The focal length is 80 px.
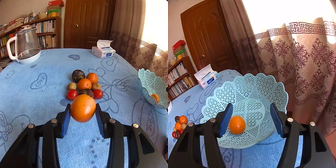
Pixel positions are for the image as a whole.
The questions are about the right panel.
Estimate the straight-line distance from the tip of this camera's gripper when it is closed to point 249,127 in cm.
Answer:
7.1

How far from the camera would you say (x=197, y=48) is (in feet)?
3.44

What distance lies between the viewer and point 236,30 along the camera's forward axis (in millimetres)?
821

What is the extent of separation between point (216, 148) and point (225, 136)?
0.384 feet

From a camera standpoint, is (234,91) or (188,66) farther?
(188,66)

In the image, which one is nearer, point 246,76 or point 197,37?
point 246,76

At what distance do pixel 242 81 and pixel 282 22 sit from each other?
47.2 cm

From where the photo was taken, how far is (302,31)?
8.25 inches

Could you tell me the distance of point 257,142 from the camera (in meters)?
0.10

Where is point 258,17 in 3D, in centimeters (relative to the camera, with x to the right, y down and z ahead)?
(6.4, -58.2, 51.1)

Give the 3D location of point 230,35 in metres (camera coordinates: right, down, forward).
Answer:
(-0.302, -0.693, 0.951)

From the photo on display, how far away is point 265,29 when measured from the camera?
22.39 inches

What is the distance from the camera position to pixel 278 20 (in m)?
0.38

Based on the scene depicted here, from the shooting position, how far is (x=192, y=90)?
1.439 ft

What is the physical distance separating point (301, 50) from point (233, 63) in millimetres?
1269

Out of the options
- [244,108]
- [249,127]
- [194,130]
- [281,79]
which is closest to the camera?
[194,130]

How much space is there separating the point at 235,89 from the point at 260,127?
6.04 inches

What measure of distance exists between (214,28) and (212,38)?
0.614 feet

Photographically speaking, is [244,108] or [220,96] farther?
[220,96]

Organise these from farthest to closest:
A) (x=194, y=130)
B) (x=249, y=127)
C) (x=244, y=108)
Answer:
(x=244, y=108) → (x=249, y=127) → (x=194, y=130)

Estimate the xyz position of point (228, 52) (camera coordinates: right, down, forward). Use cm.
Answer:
(-40.8, -56.1, 127.7)

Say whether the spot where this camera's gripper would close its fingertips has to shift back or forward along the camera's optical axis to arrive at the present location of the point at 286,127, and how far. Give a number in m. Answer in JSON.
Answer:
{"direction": "back", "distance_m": 0.063}

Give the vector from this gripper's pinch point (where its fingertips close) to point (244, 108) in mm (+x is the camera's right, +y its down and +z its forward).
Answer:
(-19, 32, 86)

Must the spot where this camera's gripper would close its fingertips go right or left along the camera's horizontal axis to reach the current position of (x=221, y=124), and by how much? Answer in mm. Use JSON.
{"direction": "left", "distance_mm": 30}

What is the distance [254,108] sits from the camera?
8.11 inches

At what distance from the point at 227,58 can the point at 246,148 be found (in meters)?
1.40

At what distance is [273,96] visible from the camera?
201 mm
